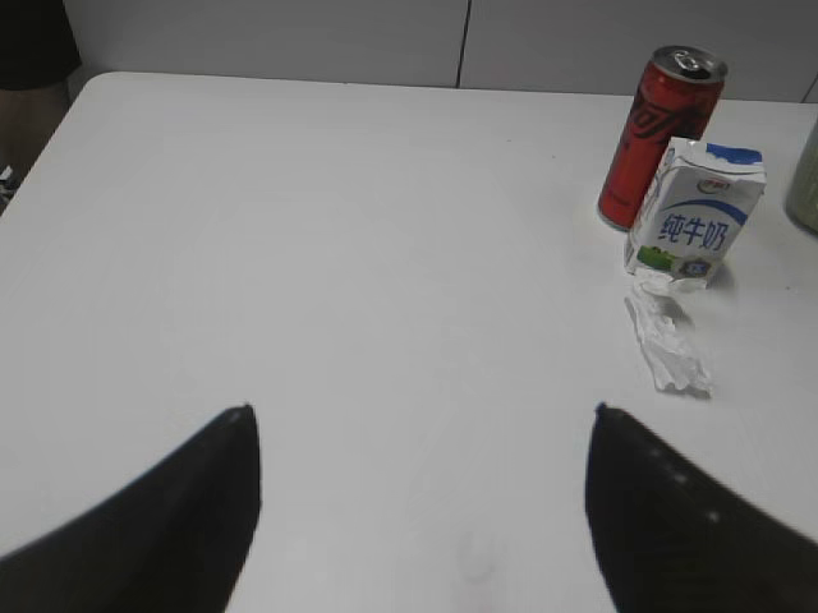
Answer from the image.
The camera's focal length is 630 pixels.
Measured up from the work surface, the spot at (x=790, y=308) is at 0 centimetres.
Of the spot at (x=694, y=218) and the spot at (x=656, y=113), the spot at (x=656, y=113) is higher.
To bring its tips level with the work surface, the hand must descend 23 centimetres.
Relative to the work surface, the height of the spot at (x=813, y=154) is 5 centimetres.
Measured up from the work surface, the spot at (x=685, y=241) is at 4 centimetres.
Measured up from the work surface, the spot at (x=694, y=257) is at 3 centimetres.
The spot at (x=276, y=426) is 0 centimetres above the work surface.
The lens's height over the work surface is 33 centimetres.
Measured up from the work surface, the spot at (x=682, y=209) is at 7 centimetres.
